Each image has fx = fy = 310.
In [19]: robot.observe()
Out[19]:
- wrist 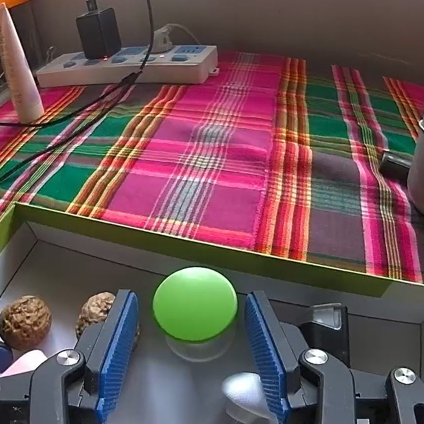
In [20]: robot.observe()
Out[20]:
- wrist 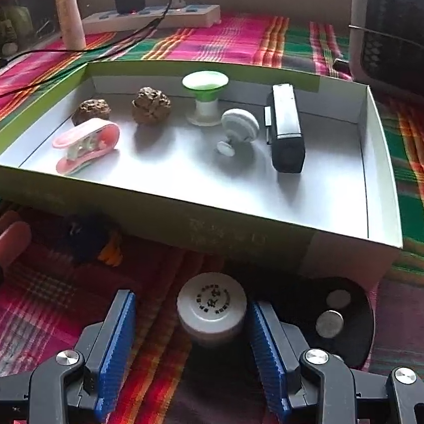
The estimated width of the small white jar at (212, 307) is 2.4 cm.
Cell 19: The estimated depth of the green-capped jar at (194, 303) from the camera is 11.6 cm.
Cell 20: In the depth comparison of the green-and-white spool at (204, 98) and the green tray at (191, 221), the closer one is the green tray.
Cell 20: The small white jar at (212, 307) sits 10.4 cm from the camera.
